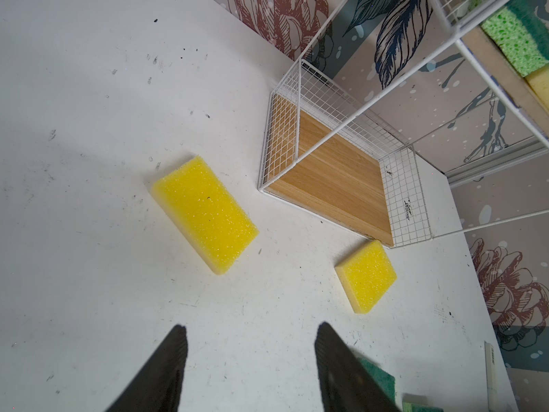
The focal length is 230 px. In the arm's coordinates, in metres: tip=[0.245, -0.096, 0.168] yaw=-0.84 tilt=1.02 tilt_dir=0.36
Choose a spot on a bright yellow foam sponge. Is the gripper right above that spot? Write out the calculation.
Bright yellow foam sponge: pixel (204, 214)
Where the gripper would land: (161, 327)
Offset right in the image ~ 0.025 m
Offset up in the image ~ 0.104 m
Image right, in the arm's axes = (cos(yaw), sin(yaw)) = (cos(-0.84), sin(-0.84)) = (0.667, -0.745)
Image up, in the arm's axes = (-sin(yaw), cos(yaw)) = (0.745, 0.667)
Move = offset right * image right + offset up * image up = 0.025 * (0.667, -0.745) + 0.104 * (0.745, 0.667) = (0.094, 0.051) m
Goal = tip + move = (0.245, -0.096) + (0.094, 0.051) = (0.339, -0.045) m
Length of the move = sqrt(0.094**2 + 0.051**2) = 0.107 m
Lined up (within 0.02 m)? 0.107 >= 0.02, so no
